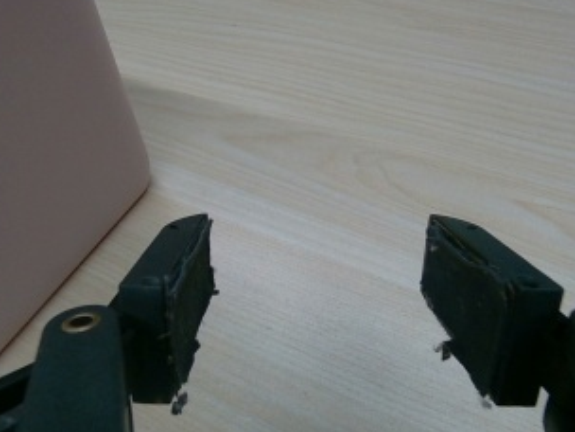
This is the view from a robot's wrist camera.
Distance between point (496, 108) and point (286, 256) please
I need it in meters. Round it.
Around 0.17 meters, point to point.
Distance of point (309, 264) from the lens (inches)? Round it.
About 7 inches.
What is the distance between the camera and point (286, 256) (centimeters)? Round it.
19 centimeters from the camera.
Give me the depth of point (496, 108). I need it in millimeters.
It's roughly 251 millimeters from the lens.
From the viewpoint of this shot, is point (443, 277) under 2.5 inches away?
nope
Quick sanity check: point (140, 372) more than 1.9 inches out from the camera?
yep
